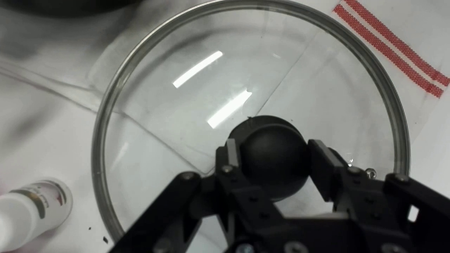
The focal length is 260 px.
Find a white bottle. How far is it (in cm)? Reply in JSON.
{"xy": [38, 207], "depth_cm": 19.4}
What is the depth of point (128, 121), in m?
0.242
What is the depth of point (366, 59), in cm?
20.8
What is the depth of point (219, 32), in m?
0.250
